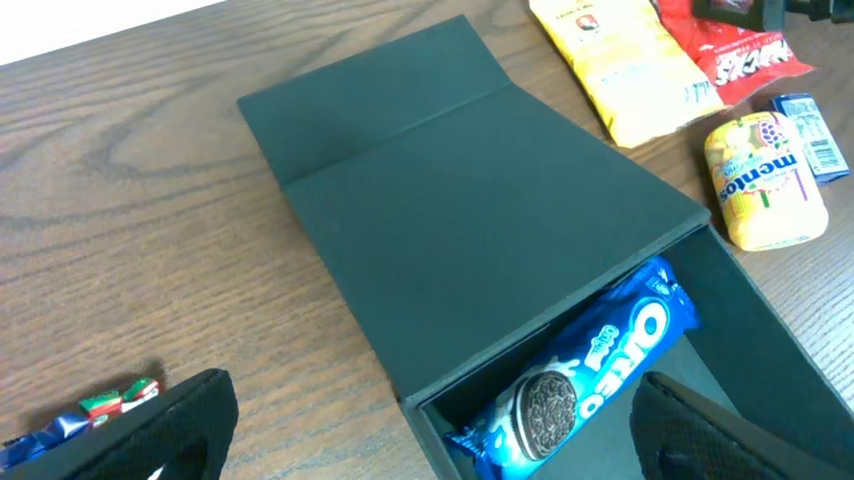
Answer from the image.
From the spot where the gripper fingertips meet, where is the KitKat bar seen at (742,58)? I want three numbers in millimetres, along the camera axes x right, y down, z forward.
[272, -192, 276]

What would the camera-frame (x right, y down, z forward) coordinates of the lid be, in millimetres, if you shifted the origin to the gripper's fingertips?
[30, -50, 168]

